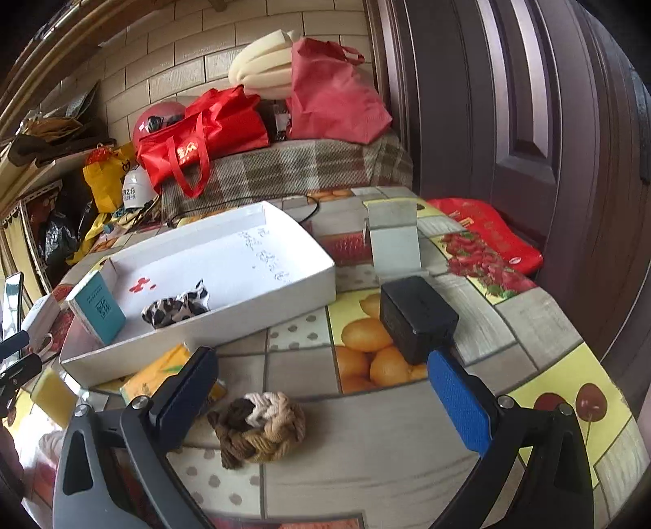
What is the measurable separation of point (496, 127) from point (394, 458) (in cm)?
72.2

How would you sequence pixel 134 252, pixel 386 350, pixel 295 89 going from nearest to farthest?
pixel 386 350, pixel 134 252, pixel 295 89

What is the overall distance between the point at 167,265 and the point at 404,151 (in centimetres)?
60.8

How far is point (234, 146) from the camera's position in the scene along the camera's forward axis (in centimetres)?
59.3

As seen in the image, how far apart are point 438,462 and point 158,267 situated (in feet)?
1.37

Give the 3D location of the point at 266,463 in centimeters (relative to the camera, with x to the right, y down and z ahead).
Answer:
(-3.5, 11.6, 12.0)

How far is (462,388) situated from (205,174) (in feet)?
2.20

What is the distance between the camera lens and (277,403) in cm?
14.1

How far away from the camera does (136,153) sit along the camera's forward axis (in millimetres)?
635

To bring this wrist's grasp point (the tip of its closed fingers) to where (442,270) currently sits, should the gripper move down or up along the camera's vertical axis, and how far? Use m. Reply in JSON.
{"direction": "up", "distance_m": 0.043}

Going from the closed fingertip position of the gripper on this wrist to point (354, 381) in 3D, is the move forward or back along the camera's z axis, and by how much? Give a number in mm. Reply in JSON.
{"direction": "forward", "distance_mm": 41}

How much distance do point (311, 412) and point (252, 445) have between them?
50 mm

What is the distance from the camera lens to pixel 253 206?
0.40m

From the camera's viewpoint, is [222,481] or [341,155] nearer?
[222,481]

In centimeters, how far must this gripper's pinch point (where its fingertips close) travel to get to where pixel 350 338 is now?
8.3

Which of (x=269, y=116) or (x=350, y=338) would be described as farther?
(x=269, y=116)

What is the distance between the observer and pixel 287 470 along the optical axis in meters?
0.12

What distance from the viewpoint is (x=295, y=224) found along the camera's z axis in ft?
1.03

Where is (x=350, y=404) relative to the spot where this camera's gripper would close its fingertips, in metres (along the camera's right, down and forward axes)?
(0.018, 0.051, 0.026)

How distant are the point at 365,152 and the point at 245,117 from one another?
34.1cm

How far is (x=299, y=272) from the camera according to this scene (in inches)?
11.38

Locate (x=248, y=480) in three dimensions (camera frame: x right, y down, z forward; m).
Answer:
(-0.045, 0.124, 0.110)

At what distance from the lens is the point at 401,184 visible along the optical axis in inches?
24.89

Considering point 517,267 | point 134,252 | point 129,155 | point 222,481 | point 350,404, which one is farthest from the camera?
point 129,155

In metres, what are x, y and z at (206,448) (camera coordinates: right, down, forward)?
(-0.079, 0.117, 0.127)

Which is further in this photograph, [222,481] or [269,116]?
[269,116]

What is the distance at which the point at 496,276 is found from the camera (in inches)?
9.11
